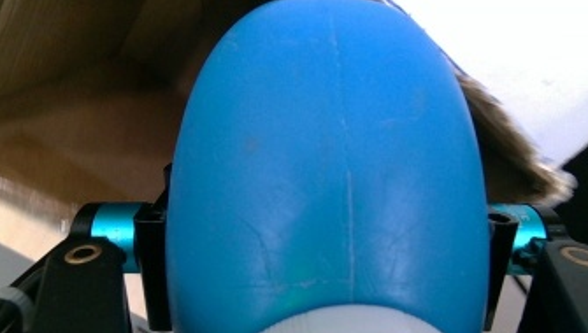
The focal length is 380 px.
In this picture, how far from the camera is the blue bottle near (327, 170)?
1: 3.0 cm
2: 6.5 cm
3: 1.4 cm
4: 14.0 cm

2

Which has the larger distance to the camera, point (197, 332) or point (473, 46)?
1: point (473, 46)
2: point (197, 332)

1

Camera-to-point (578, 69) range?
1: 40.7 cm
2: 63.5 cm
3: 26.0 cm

3

